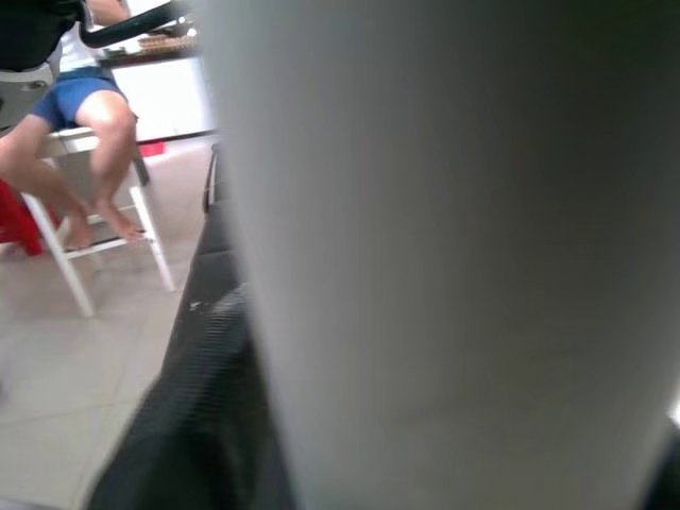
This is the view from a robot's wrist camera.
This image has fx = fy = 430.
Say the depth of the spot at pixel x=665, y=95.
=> ~4.1 centimeters
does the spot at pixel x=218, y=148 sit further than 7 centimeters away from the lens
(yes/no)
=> No
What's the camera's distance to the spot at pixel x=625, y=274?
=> ~4.6 centimeters
